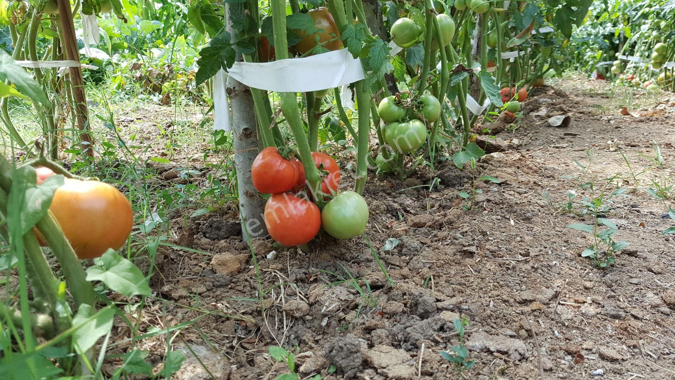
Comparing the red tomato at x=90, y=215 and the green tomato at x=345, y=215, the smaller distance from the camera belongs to the red tomato.
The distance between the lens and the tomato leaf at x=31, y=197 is 51.1 centimeters.
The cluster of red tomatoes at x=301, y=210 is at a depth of 80.7 centimeters.
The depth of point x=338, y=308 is 75.4 centimeters.
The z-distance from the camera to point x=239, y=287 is 79.9 centimeters.
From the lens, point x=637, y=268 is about 83.9 centimeters away.
